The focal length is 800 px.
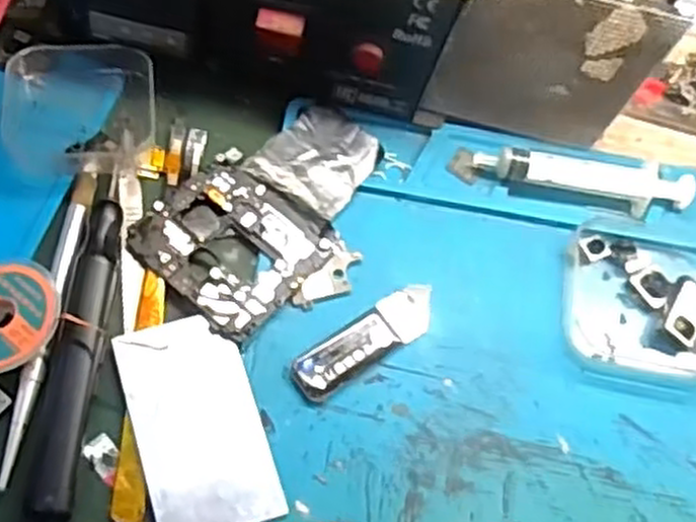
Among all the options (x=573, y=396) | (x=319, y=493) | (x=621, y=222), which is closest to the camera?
(x=319, y=493)

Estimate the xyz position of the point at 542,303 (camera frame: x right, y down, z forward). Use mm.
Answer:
(78, 17, 340)

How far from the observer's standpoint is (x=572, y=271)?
1.142 feet

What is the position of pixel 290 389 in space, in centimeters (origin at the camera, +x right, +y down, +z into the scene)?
(-2.3, 4.9, 30.4)

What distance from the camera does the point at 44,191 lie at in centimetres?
32.3

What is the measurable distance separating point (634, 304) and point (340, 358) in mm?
126

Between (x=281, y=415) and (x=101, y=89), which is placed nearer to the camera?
(x=281, y=415)

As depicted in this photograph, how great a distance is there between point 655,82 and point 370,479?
0.789 ft

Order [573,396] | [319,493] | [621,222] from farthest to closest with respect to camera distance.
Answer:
[621,222] → [573,396] → [319,493]

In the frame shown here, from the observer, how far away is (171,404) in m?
0.293

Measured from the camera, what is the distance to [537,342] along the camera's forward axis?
33.3 cm

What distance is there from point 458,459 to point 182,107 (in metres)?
0.187

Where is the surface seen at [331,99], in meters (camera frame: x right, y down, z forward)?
(-0.009, -0.072, 0.357)

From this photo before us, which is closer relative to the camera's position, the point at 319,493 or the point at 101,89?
the point at 319,493

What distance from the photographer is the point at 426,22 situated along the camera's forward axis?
30.9cm

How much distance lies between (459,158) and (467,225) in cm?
3.3

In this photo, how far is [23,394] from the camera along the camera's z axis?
28.3 cm

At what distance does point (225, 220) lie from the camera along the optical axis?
33.0cm

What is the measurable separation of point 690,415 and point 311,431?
5.84 inches

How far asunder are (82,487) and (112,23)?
188 mm

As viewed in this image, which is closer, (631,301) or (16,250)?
(16,250)

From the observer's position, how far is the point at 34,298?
0.285 metres

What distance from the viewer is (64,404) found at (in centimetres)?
27.7
